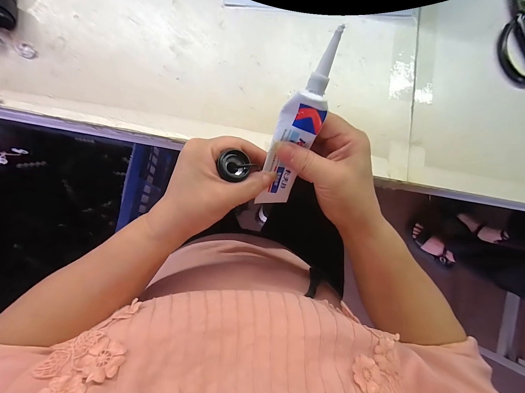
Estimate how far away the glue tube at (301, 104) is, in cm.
20.0
